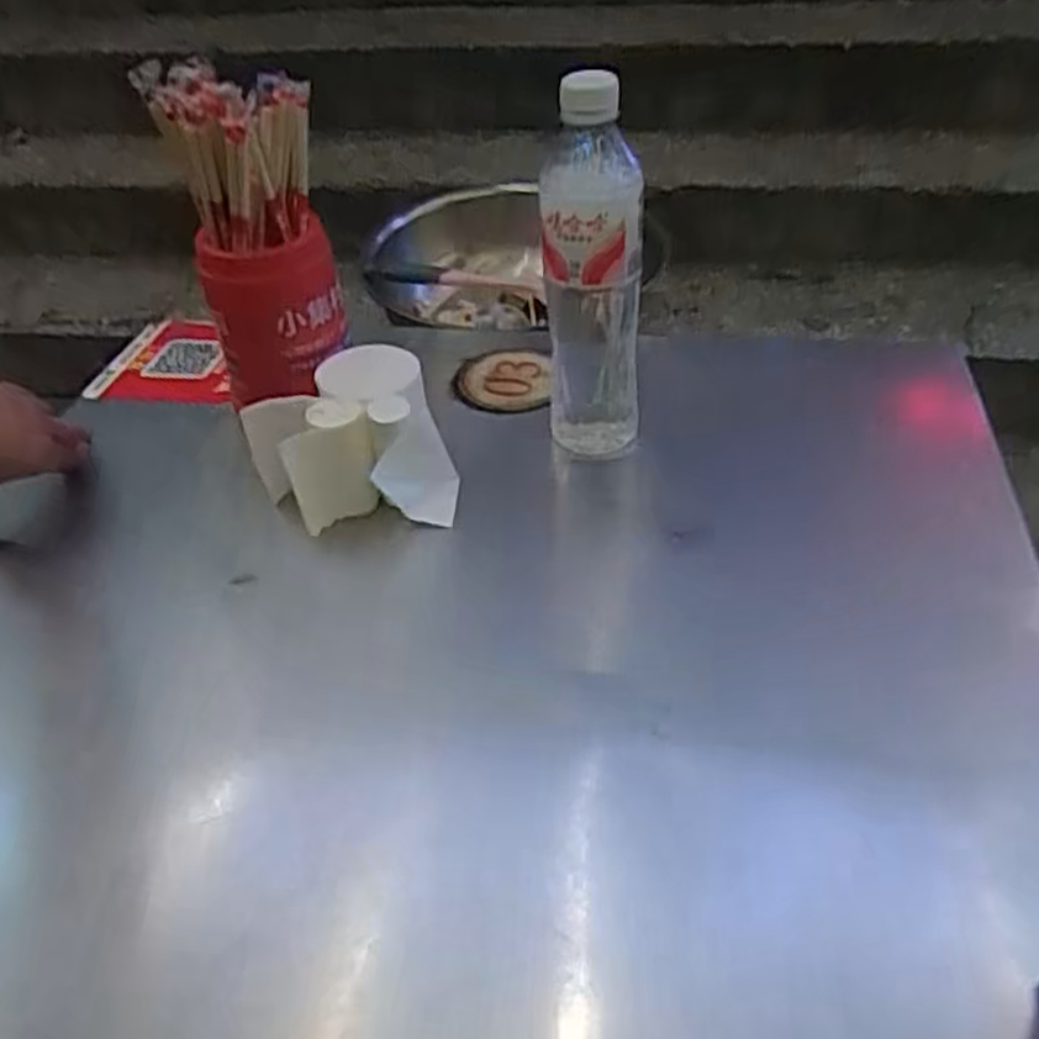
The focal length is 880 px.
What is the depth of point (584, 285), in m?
0.506
